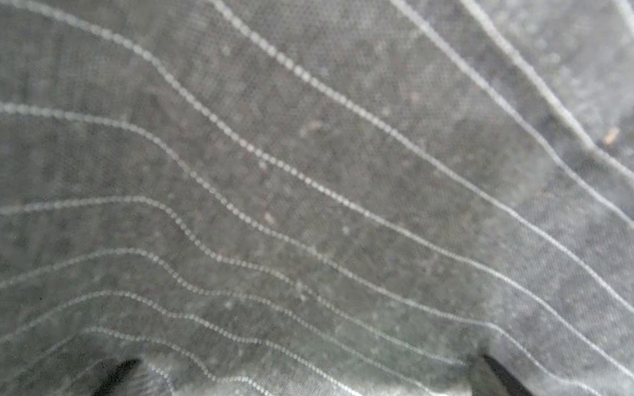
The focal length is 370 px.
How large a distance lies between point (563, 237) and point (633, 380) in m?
0.06

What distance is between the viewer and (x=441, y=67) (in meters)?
0.07

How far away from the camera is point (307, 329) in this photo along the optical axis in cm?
9.9

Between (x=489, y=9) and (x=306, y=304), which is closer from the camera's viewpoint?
(x=489, y=9)

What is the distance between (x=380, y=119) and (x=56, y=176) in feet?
0.21

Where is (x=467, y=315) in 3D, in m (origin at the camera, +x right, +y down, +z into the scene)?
(0.039, 0.028, 0.099)

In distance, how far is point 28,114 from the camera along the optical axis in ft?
0.20

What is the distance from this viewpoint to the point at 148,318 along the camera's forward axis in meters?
0.09

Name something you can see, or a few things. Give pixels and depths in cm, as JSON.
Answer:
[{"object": "striped cloth", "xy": [301, 182], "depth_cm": 8.2}]

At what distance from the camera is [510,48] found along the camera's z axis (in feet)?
0.21

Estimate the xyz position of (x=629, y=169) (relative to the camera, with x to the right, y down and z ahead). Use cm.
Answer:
(6.7, -0.6, 8.0)

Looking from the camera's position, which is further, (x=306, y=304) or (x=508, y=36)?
(x=306, y=304)

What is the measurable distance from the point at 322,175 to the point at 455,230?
3.4 centimetres

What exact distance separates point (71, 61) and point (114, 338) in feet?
0.20

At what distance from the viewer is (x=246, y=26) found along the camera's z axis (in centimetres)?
6.0

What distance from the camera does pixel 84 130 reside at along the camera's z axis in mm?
67

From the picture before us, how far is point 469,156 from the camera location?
78 millimetres

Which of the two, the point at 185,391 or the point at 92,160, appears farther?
the point at 185,391
